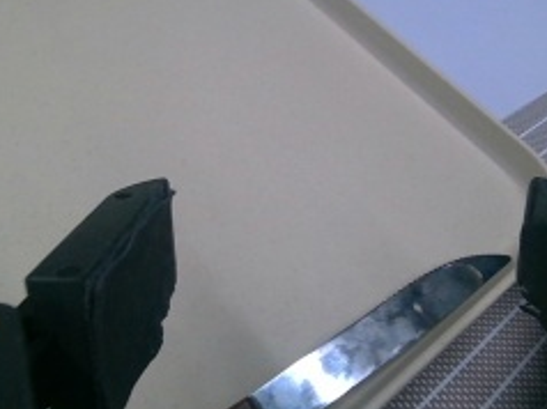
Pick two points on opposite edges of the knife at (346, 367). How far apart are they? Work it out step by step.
Physical size: about 1.4 cm
Edge pixels: (328, 341), (357, 383)
Size in pixels = sqrt((357 - 328)^2 + (383 - 341)^2) = 51 px
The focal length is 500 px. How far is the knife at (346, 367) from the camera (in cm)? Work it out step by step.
Depth = focal length * physical size / size in pixels = 500 * 1.4 / 51 = 13.7 cm
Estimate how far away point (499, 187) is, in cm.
20.9
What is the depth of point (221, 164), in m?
0.183
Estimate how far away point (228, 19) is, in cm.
23.9
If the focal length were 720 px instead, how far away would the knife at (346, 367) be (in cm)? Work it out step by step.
Depth = focal length * physical size / size in pixels = 720 * 1.4 / 51 = 19.8 cm
